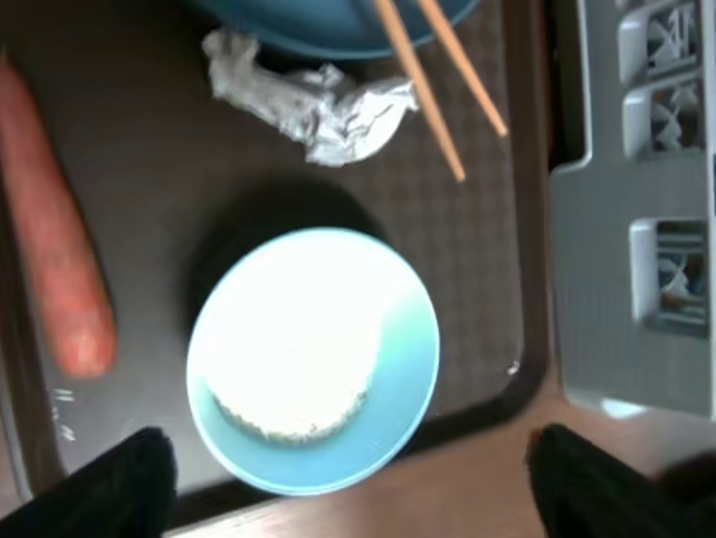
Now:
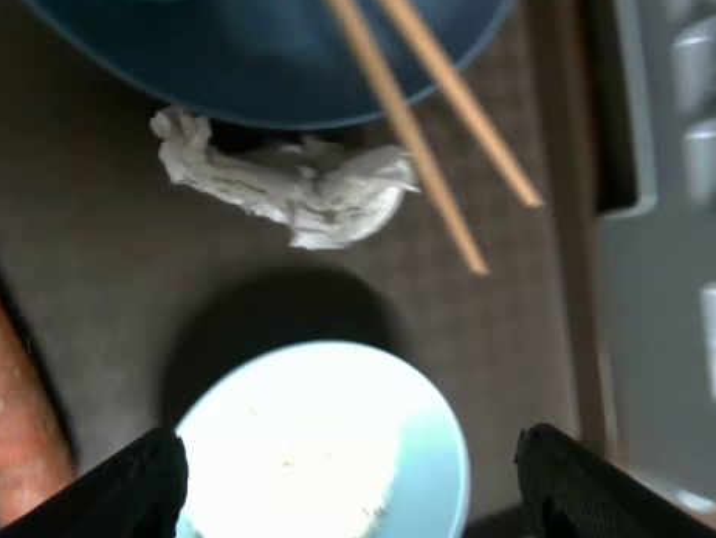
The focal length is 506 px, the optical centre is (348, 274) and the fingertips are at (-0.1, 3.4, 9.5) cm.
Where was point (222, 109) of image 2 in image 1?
[269, 27]
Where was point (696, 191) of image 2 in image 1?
[627, 147]
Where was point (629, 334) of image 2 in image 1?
[571, 268]
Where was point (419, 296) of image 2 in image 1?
[402, 222]
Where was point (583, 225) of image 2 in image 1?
[540, 177]
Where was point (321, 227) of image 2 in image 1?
[336, 140]
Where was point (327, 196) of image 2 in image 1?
[343, 114]
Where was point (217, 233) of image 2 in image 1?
[243, 148]
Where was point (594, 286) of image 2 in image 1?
[544, 227]
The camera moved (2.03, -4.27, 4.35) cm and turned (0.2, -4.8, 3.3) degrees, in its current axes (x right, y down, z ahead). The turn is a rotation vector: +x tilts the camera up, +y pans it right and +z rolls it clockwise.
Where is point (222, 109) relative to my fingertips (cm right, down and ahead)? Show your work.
Same point in image 1: (269, 27)
Lens distortion: small
Without the rotation = (269, 27) rotated by (-0.2, 4.8, -3.3) degrees = (298, 35)
Shift in x = 298 - 222 = 76 px
Pixels from centre = 298 - 348 = -50 px
Depth = (focal length * move right - pixels from centre * move ahead) / shift = (506 * 2.03 - (-50) * 4.35) / 76 = (1027.18 - (-217.5)) / 76 = 1244.68 / 76 = 16.4 cm
Right of the camera = (x - centre x) * depth / focal length = (222 - 348) * 16.4 / 506 = -4.1 cm
Down from the camera = (y - centre y) * depth / focal length = (109 - 274) * 16.4 / 506 = -5.3 cm
From the fingertips = (right, down, depth) - fingertips = (-4.1, -5.3, 16.4) - (-0.1, 3.4, 9.5) = (-4.0, -8.7, 6.9) cm
If I closed now, would that point be between the fingertips? no
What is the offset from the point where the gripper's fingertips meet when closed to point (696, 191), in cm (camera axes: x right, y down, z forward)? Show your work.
Same point in image 1: (627, 147)
Lens distortion: small
Without the rotation = (627, 147) rotated by (-0.2, 4.8, -3.3) degrees = (676, 124)
Shift in y = 124 - 191 = -67 px
Pixels from centre = 124 - 274 = -150 px
Depth = (focal length * move down - pixels from centre * move ahead) / shift = (506 * (-4.27) - (-150) * 4.35) / (-67) = (-2160.62 - (-652.5)) / (-67) = -1508.12 / (-67) = 22.5 cm
Right of the camera: about 15.7 cm
Down from the camera: about -3.7 cm
From the fingertips = (right, down, depth) - fingertips = (15.7, -3.7, 22.5) - (-0.1, 3.4, 9.5) = (15.8, -7.1, 13.0) cm
If I closed now, would that point be between the fingertips? no
